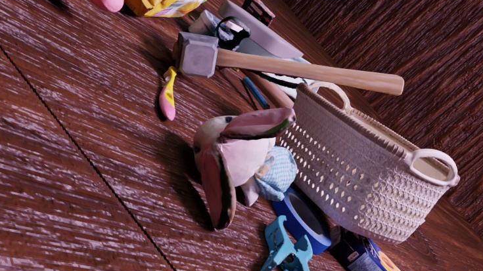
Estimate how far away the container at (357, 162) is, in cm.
83.2
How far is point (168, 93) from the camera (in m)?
0.698
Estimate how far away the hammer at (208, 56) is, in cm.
83.0
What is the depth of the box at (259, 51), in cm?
121.4
